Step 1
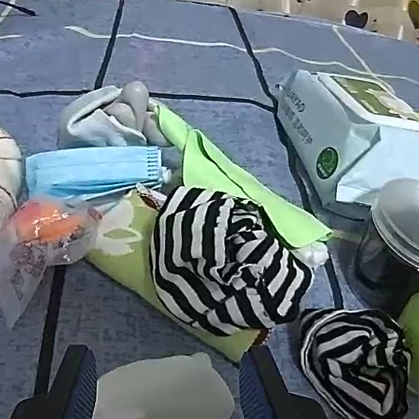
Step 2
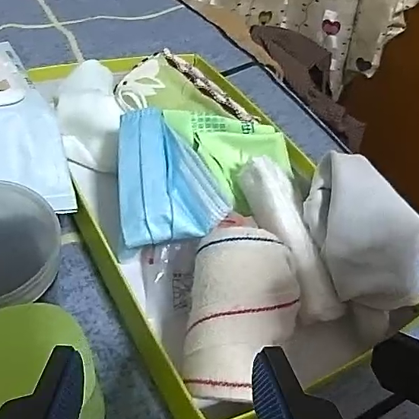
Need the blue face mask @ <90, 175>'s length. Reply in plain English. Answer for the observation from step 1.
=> Roughly 86 mm.
